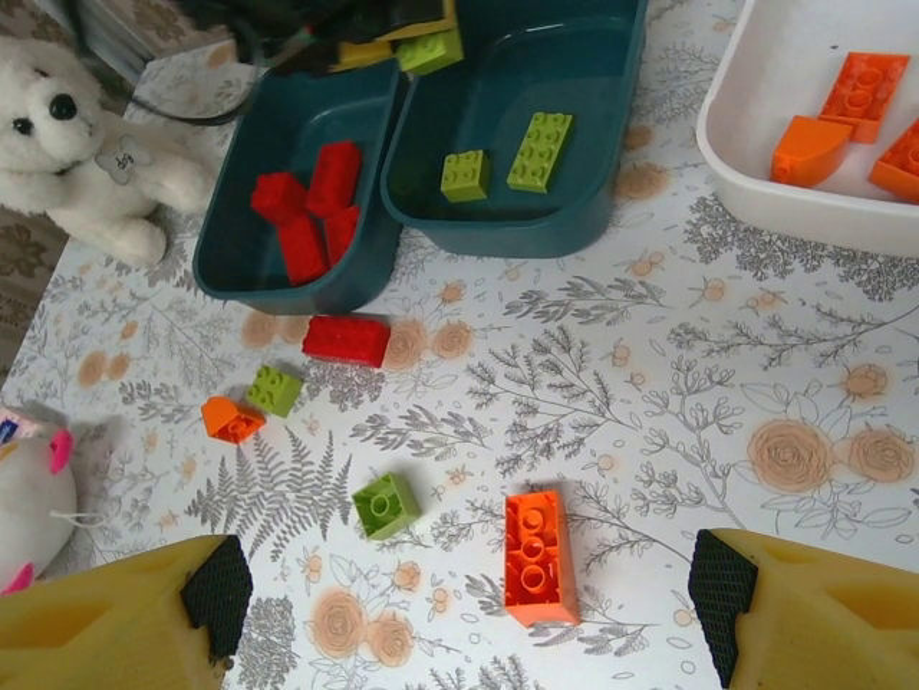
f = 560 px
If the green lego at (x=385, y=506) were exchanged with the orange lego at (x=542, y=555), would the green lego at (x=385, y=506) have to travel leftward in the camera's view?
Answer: No
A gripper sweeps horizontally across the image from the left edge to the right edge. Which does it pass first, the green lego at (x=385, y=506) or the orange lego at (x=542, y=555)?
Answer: The green lego
